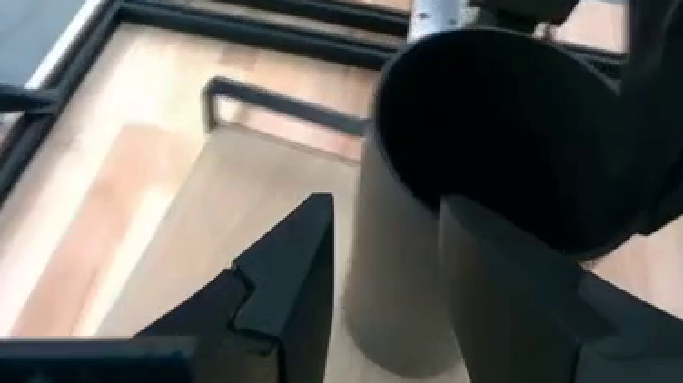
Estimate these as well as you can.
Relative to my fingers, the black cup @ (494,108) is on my right.
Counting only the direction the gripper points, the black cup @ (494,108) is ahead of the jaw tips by 7.6 cm.
